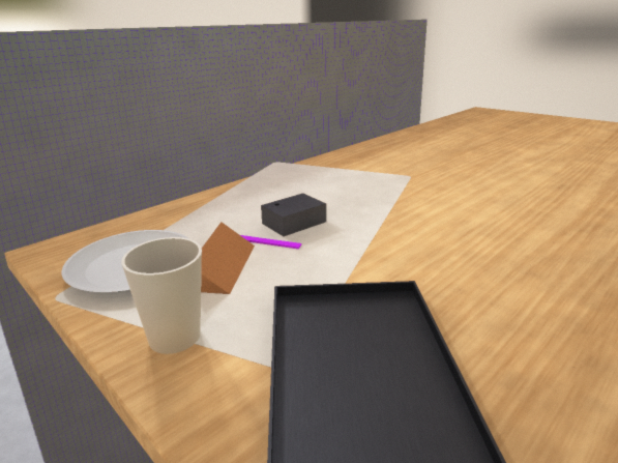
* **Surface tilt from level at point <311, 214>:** 89°
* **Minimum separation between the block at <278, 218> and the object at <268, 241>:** 20mm
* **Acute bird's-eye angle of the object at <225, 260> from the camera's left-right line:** 83°
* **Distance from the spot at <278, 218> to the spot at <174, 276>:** 312mm
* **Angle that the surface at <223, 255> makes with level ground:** 38°
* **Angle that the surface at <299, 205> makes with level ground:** 1°
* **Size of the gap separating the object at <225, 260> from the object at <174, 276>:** 57mm
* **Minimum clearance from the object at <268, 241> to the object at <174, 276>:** 208mm
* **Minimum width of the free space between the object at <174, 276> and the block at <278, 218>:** 239mm
